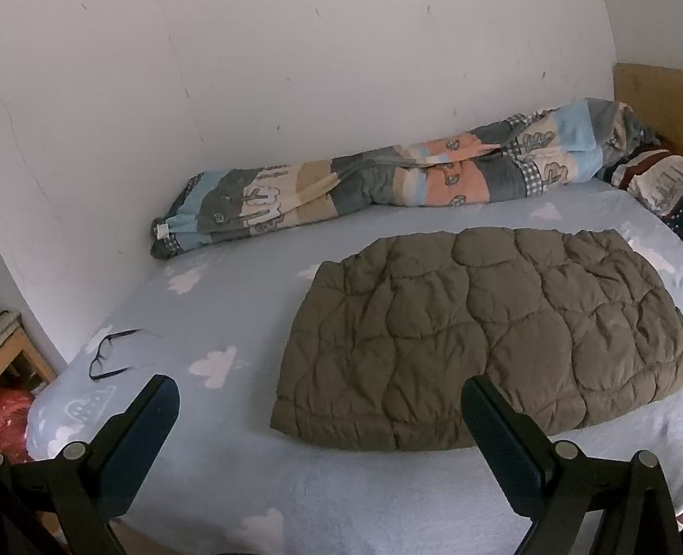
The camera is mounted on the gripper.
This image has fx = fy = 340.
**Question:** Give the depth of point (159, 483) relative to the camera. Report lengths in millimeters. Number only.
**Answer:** 343

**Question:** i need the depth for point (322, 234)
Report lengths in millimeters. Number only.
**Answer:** 908

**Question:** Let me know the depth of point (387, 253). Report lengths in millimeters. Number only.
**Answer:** 487

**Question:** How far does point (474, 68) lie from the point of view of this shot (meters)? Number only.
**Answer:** 1.102

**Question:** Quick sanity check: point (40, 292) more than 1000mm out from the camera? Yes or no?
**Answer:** no

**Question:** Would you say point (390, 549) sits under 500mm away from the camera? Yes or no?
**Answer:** yes

